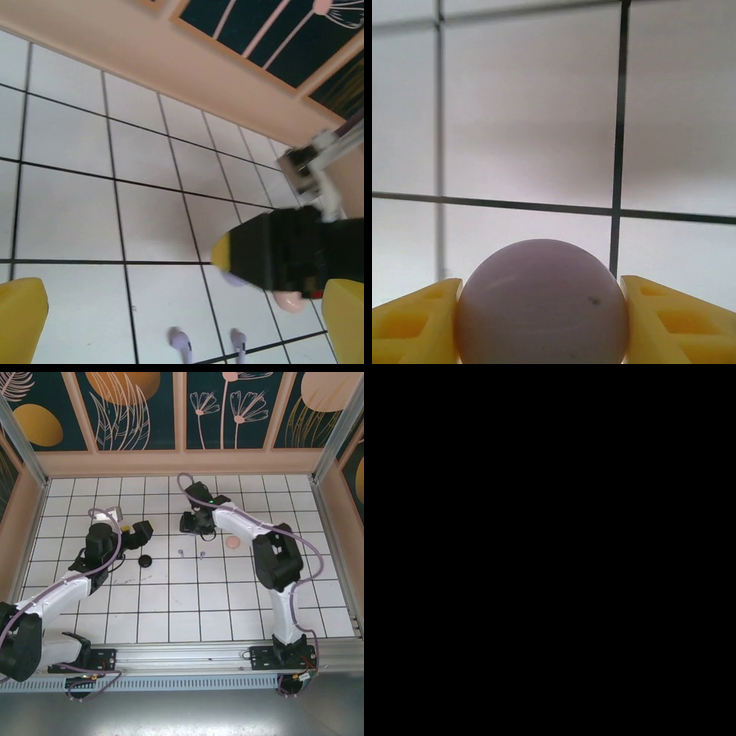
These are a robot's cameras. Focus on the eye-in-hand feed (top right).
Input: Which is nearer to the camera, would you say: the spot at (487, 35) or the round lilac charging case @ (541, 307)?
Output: round lilac charging case @ (541, 307)
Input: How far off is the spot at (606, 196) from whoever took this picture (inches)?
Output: 5.9
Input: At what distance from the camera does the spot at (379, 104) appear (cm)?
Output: 17.7
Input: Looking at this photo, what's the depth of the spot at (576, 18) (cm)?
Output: 14.7
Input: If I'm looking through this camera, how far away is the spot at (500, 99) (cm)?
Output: 15.9
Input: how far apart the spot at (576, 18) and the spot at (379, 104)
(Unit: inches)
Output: 5.0
